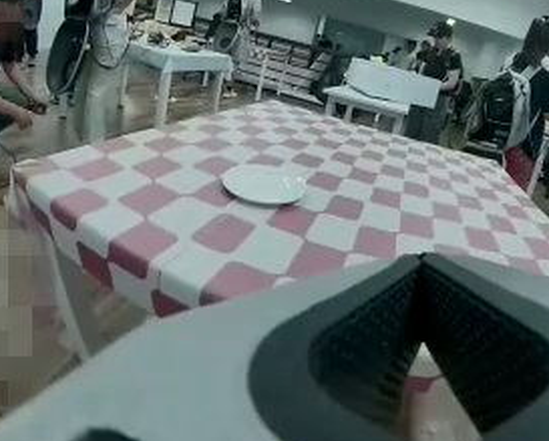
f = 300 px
I'd like the distance from the camera to the surface at (x=356, y=85).
A) 1176 millimetres B) 2034 millimetres
=> B) 2034 millimetres
From this vantage point, how far off is the surface at (x=216, y=174)?
A) 615 millimetres B) 2926 millimetres C) 1342 millimetres
=> A) 615 millimetres
What's the distance to the surface at (x=495, y=174) from the camera position?
A) 238 millimetres B) 448 millimetres C) 840 millimetres
=> C) 840 millimetres
Tell me how far into the scene the surface at (x=509, y=357) sits, measured from the camera.
A) 63 millimetres B) 91 millimetres
=> A) 63 millimetres
Using depth, how far is the surface at (x=252, y=262) from the surface at (x=356, y=85)?
A) 3731 millimetres B) 13018 millimetres C) 1997 millimetres D) 6969 millimetres
=> C) 1997 millimetres
Now determine: the surface at (x=433, y=202) or the surface at (x=161, y=17), which is farther from the camera?
A) the surface at (x=161, y=17) B) the surface at (x=433, y=202)
=> A) the surface at (x=161, y=17)
Work out how far the surface at (x=252, y=262) is from the camera's viewpoint.
A) 418 millimetres B) 776 millimetres
=> A) 418 millimetres
